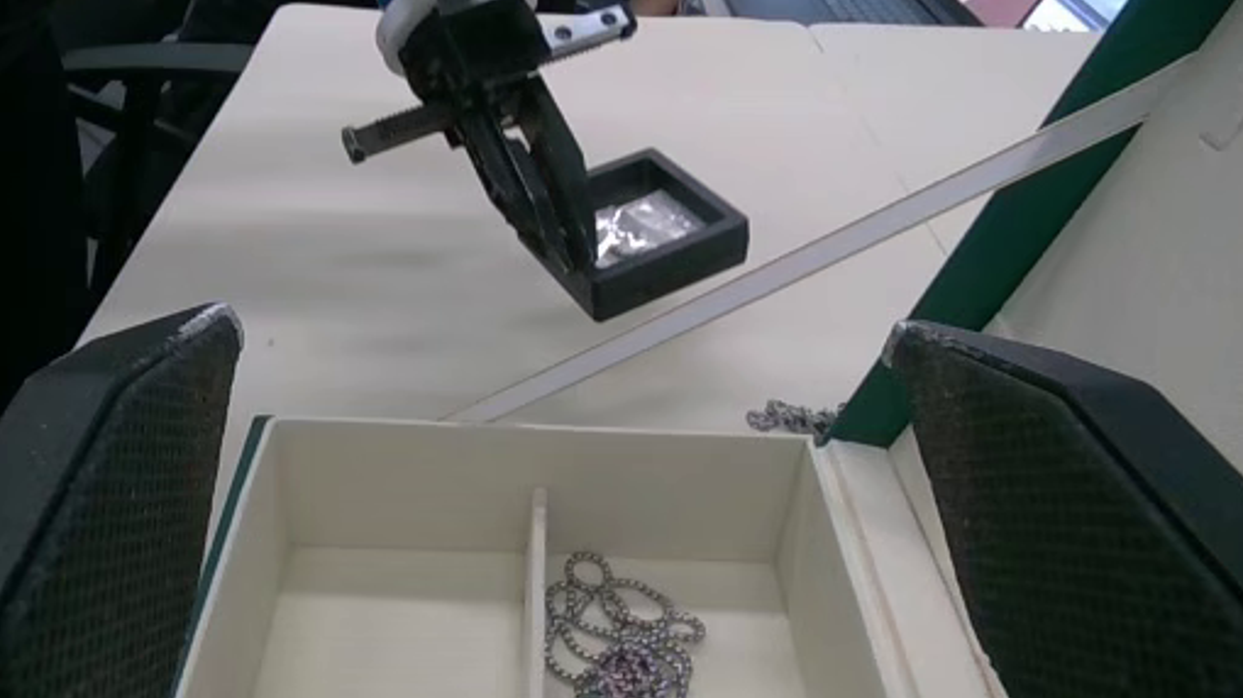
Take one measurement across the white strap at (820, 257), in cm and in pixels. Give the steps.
Real span ~ 20.6 cm
Edge pixels: (482, 421), (1165, 90)
Apparent span = sqrt((1165 - 482)**2 + (421 - 90)**2) = 759 px
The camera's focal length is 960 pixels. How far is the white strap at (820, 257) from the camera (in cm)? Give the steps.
Depth = focal length * real span / apparent span = 960 * 20.6 / 759 = 26.1 cm
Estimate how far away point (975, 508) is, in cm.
8.8
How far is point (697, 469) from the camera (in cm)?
30.3
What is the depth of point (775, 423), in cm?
36.6
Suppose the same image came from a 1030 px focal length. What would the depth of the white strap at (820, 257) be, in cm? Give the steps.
Depth = focal length * real span / apparent span = 1030 * 20.6 / 759 = 28.0 cm
